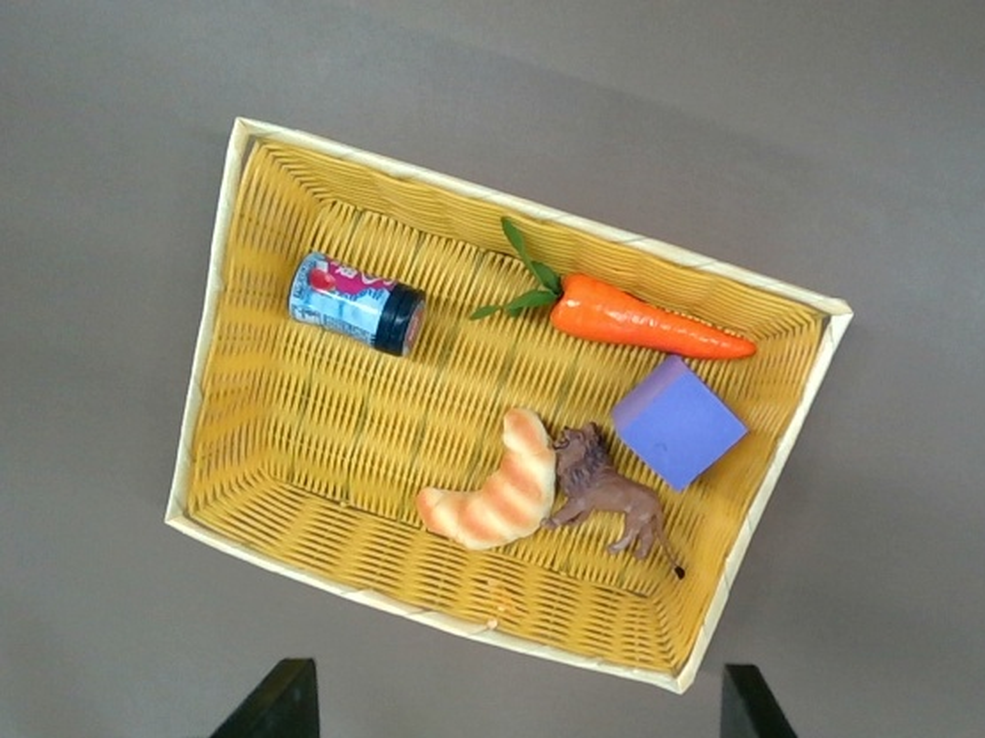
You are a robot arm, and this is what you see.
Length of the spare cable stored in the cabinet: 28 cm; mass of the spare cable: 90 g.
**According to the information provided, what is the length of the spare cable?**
The length of the spare cable is 28 cm.

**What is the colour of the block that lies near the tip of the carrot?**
Purple-blue

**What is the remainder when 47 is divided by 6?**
Five

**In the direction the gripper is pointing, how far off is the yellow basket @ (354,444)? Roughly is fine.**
356 mm

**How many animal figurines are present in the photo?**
One

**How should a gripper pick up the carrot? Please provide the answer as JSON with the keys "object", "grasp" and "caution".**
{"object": "carrot", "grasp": "close the fingers across the thick part of the body", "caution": "avoid pulling on the leaves"}

